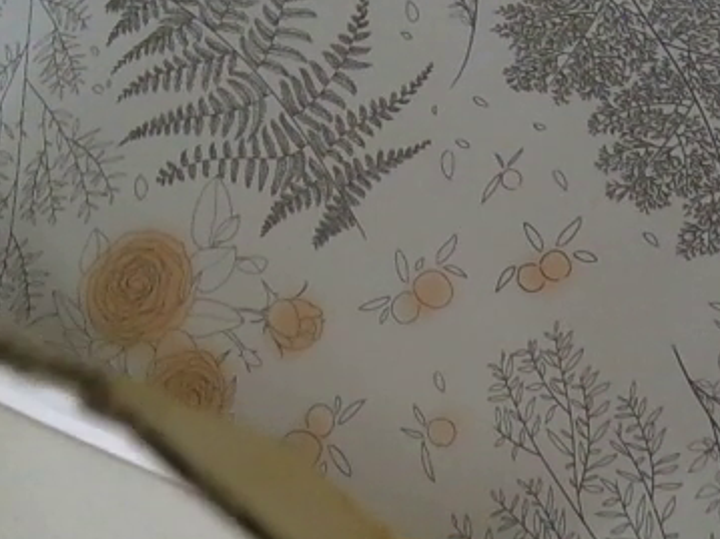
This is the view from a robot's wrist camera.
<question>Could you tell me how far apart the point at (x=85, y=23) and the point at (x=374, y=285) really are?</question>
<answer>Approximately 160 mm.</answer>
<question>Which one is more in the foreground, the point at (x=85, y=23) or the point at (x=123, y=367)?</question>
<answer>The point at (x=123, y=367).</answer>
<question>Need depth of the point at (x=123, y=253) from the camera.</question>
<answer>Approximately 274 mm.</answer>
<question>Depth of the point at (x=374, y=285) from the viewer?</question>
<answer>Approximately 242 mm.</answer>
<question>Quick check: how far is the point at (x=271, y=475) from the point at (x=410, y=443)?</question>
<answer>Approximately 43 mm.</answer>
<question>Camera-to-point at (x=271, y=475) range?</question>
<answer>Approximately 233 mm.</answer>
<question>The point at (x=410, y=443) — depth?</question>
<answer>Approximately 222 mm.</answer>
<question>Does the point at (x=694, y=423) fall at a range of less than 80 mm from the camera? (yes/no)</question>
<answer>No.</answer>
